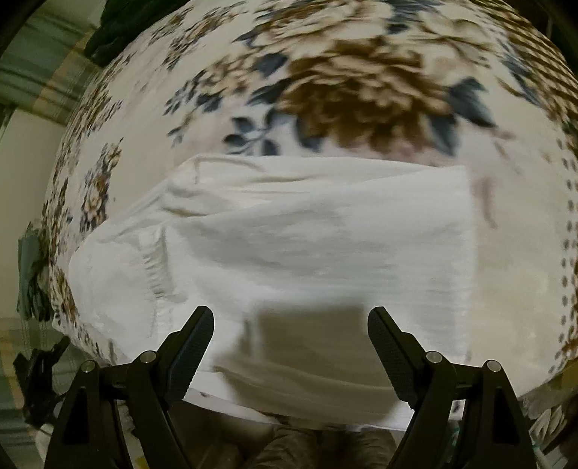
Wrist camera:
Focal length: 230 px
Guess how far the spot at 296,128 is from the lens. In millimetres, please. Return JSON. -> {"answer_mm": 210}
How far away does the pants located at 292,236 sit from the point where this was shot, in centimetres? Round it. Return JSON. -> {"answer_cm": 18}
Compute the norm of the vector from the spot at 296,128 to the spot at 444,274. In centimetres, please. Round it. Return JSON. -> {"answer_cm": 18}
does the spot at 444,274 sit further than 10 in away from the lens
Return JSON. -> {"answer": false}
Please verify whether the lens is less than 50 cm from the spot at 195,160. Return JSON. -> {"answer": true}
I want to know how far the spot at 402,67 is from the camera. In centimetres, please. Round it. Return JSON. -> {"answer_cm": 17}
